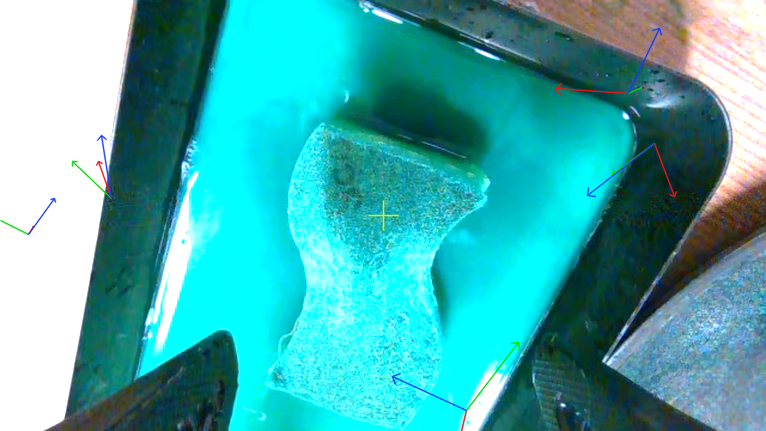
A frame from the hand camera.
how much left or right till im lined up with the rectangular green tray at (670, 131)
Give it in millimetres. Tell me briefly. About 102 mm right.
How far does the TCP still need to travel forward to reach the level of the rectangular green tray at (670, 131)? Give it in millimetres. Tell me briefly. 66 mm or so.
